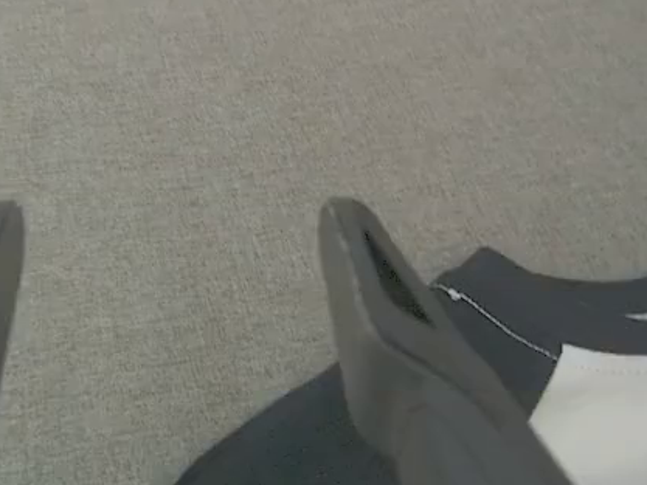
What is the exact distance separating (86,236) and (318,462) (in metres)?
0.103

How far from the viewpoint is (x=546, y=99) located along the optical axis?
33.1cm

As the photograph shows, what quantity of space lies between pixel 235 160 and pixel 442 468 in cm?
21.9

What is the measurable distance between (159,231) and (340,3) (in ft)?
0.478

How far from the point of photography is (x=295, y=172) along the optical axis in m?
0.286

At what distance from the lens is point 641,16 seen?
37.5 cm

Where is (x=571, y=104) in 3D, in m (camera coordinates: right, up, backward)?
(0.102, 0.058, -0.333)

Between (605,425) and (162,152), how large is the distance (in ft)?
0.545

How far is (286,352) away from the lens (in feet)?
0.831

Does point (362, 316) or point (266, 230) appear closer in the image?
point (362, 316)

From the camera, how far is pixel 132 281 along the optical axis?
0.253 meters

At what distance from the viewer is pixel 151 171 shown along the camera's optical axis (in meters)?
0.274

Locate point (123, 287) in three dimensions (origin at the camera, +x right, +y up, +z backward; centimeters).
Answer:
(-6.6, -1.5, -25.1)

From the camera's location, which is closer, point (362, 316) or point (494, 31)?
point (362, 316)

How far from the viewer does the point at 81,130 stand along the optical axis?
0.277 metres

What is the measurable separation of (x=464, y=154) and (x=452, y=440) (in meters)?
0.241

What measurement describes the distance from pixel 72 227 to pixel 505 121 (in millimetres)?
177

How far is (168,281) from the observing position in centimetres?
25.5

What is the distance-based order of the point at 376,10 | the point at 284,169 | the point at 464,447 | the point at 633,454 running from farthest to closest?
the point at 376,10
the point at 284,169
the point at 633,454
the point at 464,447

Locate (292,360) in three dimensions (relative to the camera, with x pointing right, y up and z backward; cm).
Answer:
(-1.1, -3.7, -25.2)

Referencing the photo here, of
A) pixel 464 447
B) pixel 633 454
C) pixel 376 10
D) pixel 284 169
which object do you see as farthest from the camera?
pixel 376 10

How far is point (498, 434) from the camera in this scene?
7.5 cm
